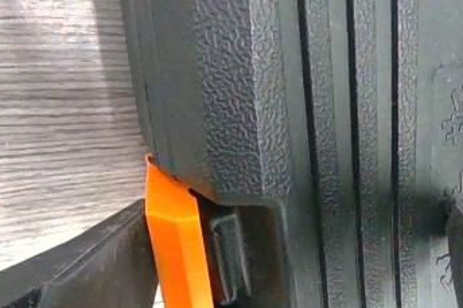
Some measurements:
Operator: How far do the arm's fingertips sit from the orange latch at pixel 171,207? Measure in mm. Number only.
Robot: 48
